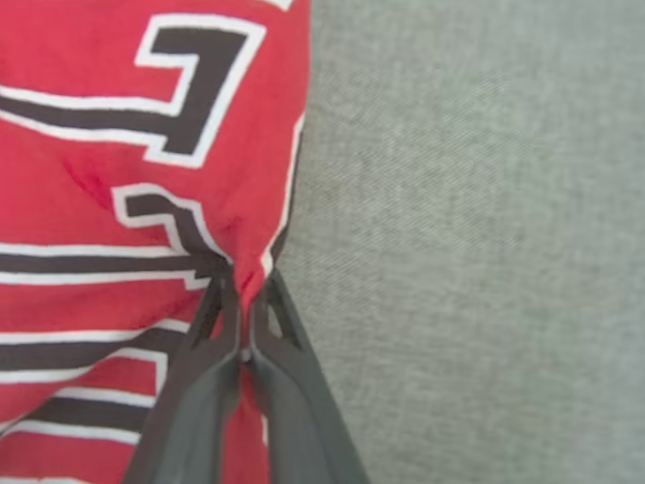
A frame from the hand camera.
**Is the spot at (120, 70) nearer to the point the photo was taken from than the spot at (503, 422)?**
yes

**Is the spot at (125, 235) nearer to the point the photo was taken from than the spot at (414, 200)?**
yes

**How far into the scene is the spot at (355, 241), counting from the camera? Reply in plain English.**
Its depth is about 117mm.

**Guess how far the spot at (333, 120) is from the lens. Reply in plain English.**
120mm, roughly.

